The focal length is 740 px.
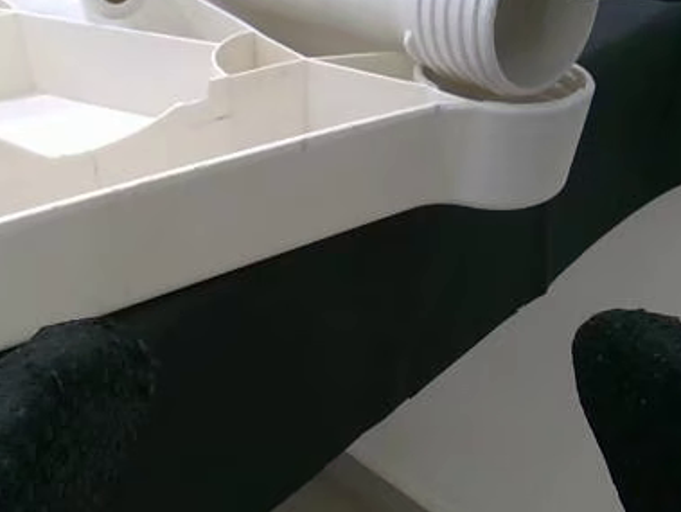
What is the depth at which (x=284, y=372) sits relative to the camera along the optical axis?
0.757ft

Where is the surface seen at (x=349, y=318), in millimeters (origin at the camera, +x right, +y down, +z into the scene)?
(3, 21, 245)

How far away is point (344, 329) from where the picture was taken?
24.5cm

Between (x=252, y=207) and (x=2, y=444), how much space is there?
0.444ft

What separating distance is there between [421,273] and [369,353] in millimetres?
35

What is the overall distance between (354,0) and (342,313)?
0.11 meters

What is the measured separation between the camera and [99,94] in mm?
296

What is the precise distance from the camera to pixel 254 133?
0.24 meters

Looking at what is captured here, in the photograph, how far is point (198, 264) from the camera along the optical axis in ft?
0.64

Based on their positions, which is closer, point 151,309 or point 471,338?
point 151,309

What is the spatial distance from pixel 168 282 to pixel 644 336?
0.428ft

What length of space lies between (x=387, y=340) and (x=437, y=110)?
0.291 feet

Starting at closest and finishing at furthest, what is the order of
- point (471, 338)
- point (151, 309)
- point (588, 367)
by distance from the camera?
point (588, 367)
point (151, 309)
point (471, 338)

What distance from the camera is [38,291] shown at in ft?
0.55

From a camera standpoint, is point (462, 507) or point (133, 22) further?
point (462, 507)

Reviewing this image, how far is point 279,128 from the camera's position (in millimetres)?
249

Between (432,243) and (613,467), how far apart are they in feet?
0.57

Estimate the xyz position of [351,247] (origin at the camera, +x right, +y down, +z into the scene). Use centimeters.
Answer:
(0.3, -0.3, 23.2)

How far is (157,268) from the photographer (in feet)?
0.61

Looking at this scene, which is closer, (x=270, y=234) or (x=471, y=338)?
(x=270, y=234)

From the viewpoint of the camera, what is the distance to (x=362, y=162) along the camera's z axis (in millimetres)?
210

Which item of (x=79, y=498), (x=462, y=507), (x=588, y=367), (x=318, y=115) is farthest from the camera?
(x=462, y=507)

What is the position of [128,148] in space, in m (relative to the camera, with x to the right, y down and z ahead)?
(-0.064, -0.032, 0.215)
